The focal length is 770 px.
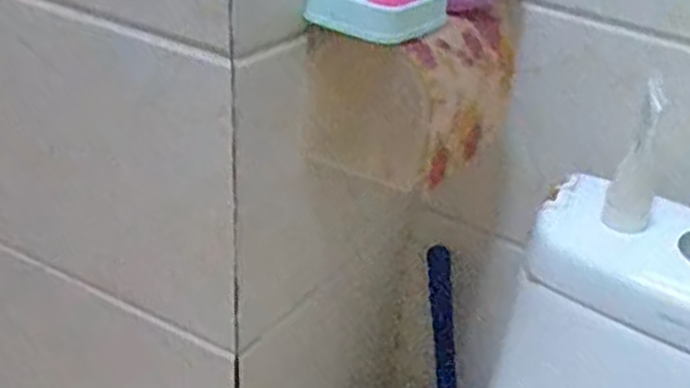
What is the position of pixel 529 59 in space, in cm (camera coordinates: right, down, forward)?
(21.0, -15.4, 86.7)

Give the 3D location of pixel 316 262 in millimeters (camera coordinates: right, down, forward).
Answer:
(-30, 73, 820)

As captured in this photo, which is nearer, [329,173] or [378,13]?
[378,13]

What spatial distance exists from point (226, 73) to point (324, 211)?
21.5cm

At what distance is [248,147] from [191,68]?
0.09 metres

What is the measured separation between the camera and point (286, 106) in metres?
0.68

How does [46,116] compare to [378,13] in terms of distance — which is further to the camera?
[46,116]

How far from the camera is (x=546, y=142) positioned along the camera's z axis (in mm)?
905

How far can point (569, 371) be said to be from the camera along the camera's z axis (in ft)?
2.61

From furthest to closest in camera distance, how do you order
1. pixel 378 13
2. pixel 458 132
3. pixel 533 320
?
pixel 533 320 > pixel 458 132 > pixel 378 13

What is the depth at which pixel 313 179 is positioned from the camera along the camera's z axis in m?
0.76

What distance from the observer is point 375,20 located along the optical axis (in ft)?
2.08

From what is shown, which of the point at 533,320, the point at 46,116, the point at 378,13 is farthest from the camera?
the point at 46,116

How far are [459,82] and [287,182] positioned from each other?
7.43 inches

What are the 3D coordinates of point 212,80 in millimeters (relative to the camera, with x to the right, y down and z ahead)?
(-104, -90, 628)

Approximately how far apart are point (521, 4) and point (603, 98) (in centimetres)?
13.9

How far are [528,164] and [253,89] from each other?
417 millimetres

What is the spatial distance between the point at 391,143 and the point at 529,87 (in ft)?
0.91

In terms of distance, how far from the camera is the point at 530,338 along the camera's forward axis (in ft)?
2.62

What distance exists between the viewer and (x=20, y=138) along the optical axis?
1.04 meters

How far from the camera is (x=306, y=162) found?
74.1cm

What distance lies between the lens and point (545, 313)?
77.7 cm
